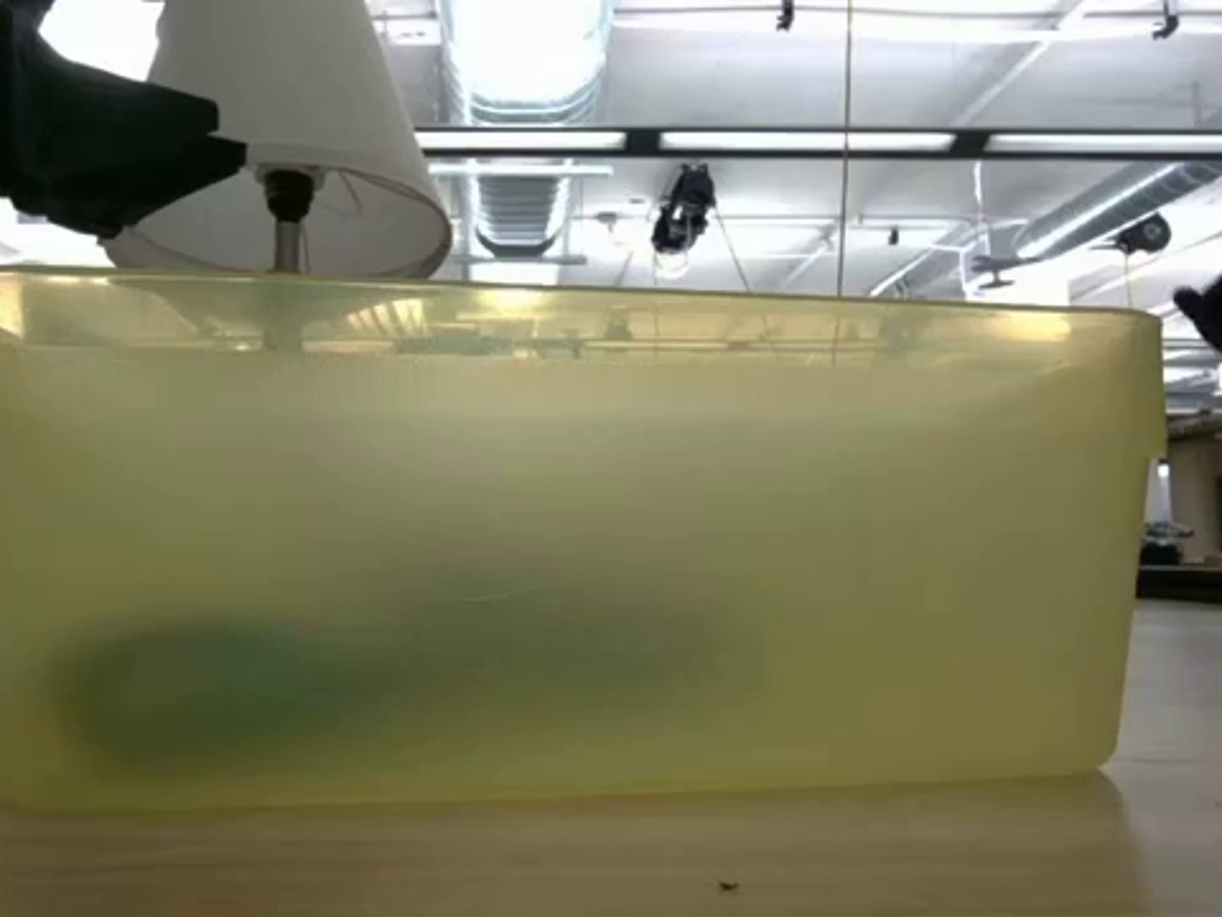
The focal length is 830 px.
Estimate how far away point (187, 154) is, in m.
0.405
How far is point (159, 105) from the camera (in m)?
0.339
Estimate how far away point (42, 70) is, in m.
0.323
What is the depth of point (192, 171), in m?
0.406
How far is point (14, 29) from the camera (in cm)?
30.9
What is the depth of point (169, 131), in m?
0.341
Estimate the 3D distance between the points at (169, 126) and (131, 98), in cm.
1.7
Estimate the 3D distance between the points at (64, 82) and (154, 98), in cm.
3.3
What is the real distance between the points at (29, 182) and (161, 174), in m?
0.058
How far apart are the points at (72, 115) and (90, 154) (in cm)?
1.8
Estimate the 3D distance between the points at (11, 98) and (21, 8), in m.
0.099
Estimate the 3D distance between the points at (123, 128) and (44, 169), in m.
0.035
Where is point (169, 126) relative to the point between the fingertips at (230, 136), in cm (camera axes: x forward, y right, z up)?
-3.7, -1.3, -1.0
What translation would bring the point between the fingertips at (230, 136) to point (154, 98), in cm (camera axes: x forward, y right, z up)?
-4.0, -1.8, 0.0
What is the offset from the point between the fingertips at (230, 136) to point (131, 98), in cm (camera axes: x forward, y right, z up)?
-4.3, -2.6, -0.1
